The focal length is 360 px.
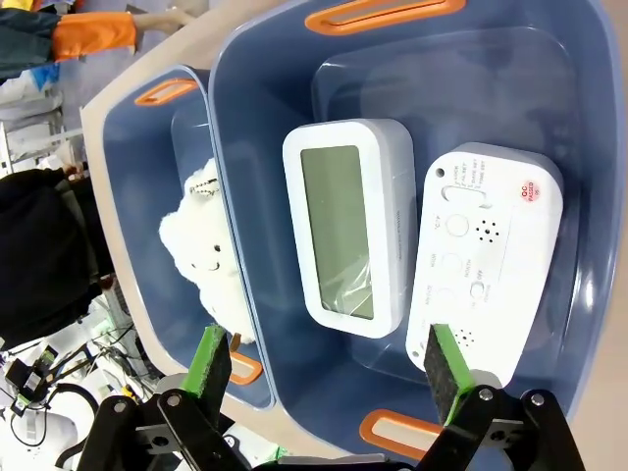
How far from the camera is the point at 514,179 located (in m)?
0.142

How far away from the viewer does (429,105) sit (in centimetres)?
20.1

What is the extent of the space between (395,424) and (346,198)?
0.171 meters

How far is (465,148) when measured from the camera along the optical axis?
6.64 inches

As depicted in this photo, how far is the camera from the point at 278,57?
7.76 inches

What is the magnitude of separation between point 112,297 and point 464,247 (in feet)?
5.533

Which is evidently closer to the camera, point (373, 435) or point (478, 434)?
point (478, 434)

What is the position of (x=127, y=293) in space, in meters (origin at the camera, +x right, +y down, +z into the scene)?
(-0.400, 0.111, 0.684)

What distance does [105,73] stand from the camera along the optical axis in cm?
253.7

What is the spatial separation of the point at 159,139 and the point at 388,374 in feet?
1.098

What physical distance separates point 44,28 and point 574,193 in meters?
1.712

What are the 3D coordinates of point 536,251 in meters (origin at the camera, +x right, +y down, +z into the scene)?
(0.104, 0.005, 0.145)

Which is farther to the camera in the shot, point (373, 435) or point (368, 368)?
point (368, 368)

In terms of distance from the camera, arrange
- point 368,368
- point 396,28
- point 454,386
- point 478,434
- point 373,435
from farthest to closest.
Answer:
1. point 368,368
2. point 373,435
3. point 396,28
4. point 454,386
5. point 478,434

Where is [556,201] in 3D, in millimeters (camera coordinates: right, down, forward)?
(109, -18, 134)

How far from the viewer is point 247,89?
0.665 feet

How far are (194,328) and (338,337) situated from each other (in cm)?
19.7

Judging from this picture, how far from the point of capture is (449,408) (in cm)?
9.9

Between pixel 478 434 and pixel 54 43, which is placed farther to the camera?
pixel 54 43

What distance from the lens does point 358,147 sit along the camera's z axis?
0.603 feet

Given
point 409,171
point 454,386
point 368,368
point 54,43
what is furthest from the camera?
point 54,43

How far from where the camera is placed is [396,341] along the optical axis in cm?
27.9

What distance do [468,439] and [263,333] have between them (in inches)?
6.93
